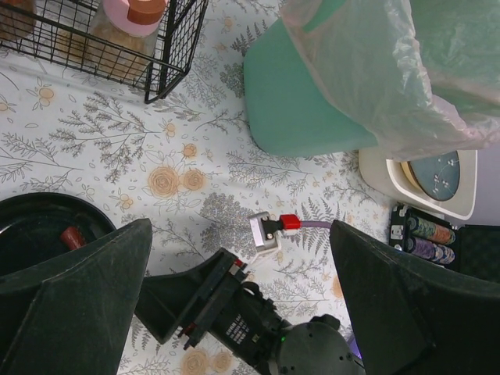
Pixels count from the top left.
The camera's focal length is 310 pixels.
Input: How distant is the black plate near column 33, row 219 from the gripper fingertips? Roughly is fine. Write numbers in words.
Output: Twenty-six centimetres
